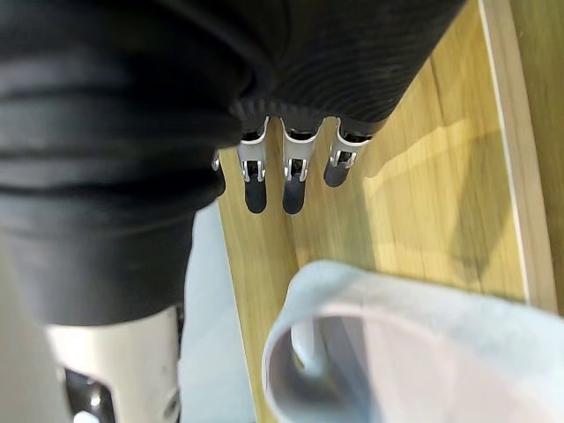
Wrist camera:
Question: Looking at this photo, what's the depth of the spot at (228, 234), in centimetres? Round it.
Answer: About 28cm.

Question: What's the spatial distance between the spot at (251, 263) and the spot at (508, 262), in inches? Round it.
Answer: About 9in.

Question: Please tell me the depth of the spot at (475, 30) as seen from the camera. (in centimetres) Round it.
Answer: About 9cm.

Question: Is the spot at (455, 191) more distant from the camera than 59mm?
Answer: Yes.

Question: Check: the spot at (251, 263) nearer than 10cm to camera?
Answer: No.

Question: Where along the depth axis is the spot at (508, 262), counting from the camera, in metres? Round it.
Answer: About 0.10m.

